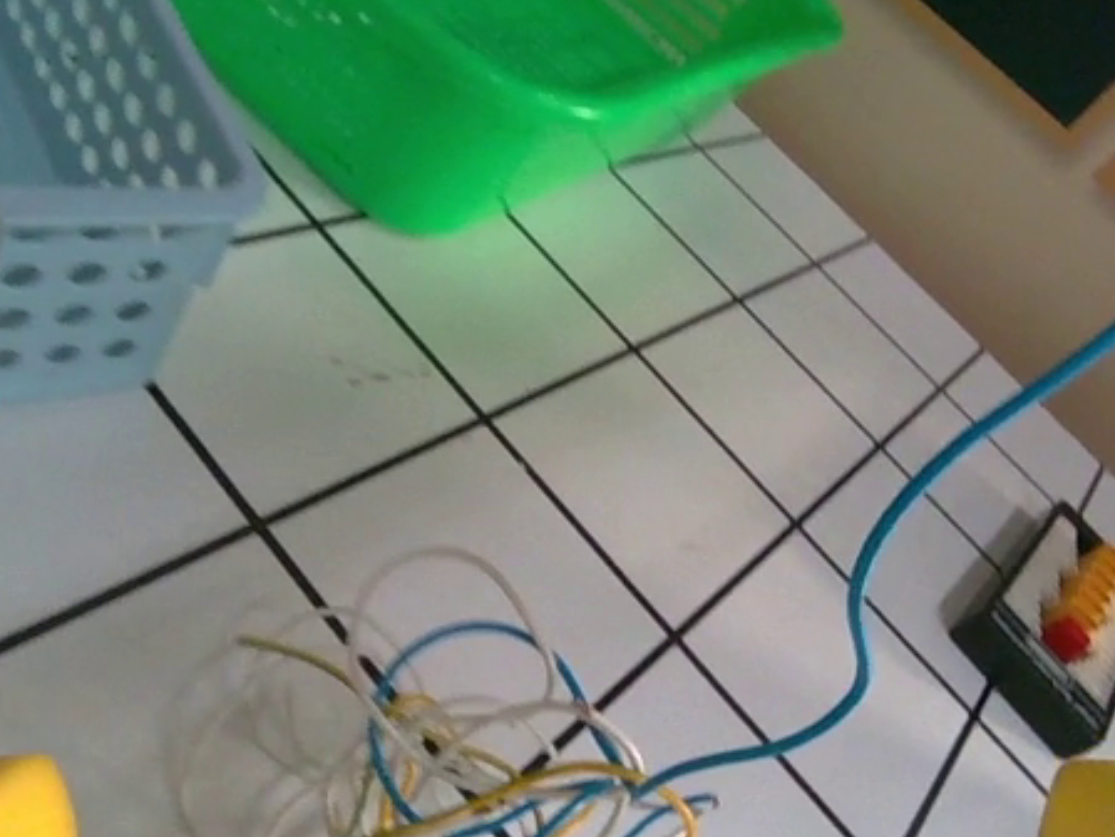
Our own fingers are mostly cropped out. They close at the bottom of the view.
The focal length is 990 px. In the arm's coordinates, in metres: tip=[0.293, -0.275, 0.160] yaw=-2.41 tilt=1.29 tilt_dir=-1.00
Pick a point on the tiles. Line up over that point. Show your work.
Tiles: at (495, 473)
Where the gripper would land: below the picture
Gap right in the picture: about 0.056 m
Gap up in the picture: about 0.190 m
Picture right, in the arm's axes = (cos(yaw), sin(yaw)) = (cos(-2.41), sin(-2.41)) = (-0.744, -0.668)
Picture up, in the arm's axes = (-sin(yaw), cos(yaw)) = (0.668, -0.744)
Move = gap right * picture right + gap up * picture up = 0.056 * (-0.744, -0.668) + 0.190 * (0.668, -0.744) = (0.085, -0.179) m
New position = tip + move = (0.293, -0.275) + (0.085, -0.179) = (0.378, -0.454) m
Length of the move = sqrt(0.085^2 + (-0.179)^2) = 0.198 m
Lined up before the move (within 0.02 m)? 0.198 >= 0.02, so no
